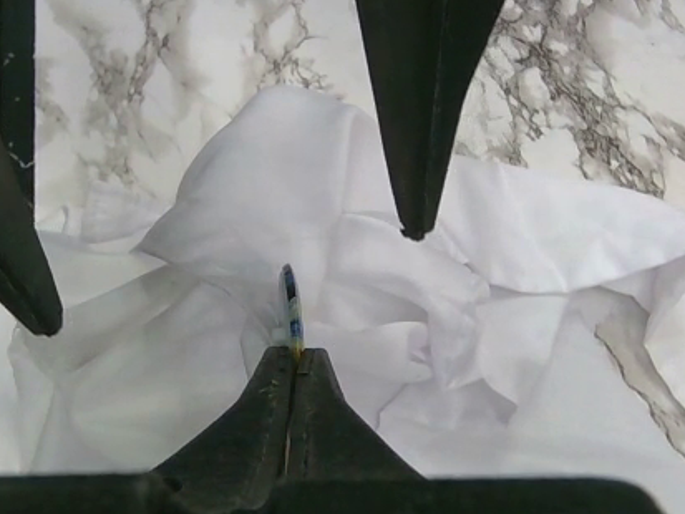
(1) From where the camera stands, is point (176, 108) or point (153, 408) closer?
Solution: point (153, 408)
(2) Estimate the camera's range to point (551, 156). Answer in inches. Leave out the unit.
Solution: 18.2
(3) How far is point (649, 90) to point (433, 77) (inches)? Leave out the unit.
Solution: 17.1
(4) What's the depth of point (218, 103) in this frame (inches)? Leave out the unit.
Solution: 18.9
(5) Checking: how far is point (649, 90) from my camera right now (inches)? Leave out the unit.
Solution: 19.4
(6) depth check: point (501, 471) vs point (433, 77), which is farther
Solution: point (501, 471)
